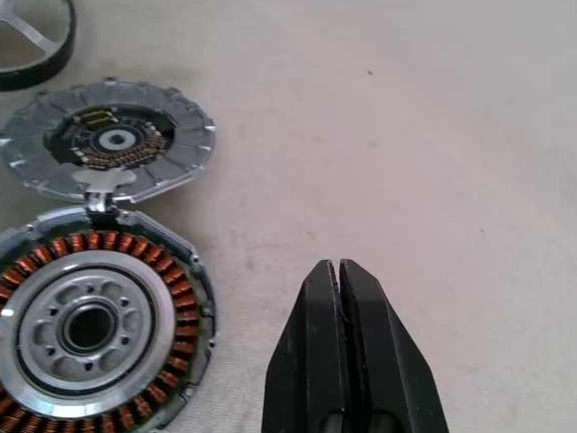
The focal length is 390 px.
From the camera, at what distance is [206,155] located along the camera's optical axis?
0.599ft

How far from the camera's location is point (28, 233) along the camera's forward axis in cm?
14.8

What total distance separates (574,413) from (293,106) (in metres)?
0.219

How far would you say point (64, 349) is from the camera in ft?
0.445

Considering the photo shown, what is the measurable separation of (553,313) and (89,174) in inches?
9.62

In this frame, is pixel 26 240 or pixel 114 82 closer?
pixel 26 240

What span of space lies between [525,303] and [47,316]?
22.8 cm

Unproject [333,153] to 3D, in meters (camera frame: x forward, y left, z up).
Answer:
(0.232, -0.027, 0.037)

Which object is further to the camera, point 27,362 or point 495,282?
point 495,282

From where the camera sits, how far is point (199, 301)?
157 millimetres

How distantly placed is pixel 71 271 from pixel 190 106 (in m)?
0.101

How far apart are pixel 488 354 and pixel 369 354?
0.162 metres

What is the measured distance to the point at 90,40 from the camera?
22.5cm

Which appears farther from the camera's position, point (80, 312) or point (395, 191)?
point (395, 191)

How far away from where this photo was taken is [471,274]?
0.706 feet

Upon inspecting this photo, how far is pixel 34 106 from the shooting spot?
18.3 centimetres

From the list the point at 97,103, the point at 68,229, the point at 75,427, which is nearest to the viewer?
the point at 75,427

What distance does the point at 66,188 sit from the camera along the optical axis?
15.5 centimetres

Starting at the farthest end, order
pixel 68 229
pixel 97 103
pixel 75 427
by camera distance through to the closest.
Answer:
1. pixel 97 103
2. pixel 68 229
3. pixel 75 427

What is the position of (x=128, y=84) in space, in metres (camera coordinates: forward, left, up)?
(0.207, 0.084, 0.070)

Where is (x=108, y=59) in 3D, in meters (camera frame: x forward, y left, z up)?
(0.222, 0.102, 0.089)

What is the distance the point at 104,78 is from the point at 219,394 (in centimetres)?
16.6

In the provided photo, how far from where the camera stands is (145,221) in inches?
6.23
